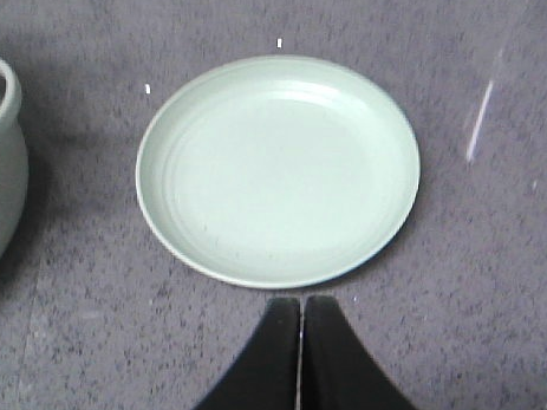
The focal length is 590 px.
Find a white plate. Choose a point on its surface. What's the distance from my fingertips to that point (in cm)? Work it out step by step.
Where the fingertips would meet: pixel (305, 339), depth ≈ 12.0 cm
White plate: pixel (278, 164), depth ≈ 42.6 cm
Forward = object depth - fingertip depth = 42.6 - 12.0 = 30.6 cm
Right of the fingertips ≈ -2.0 cm
Down from the fingertips ≈ -5.1 cm
Straight-line distance = √(forward² + right² + down²) = √(30.6² + (-2.0)² + (-5.1)²) = 31.1 cm
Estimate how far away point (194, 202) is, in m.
0.410
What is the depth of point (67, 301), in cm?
38.3
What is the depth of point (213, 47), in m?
0.503
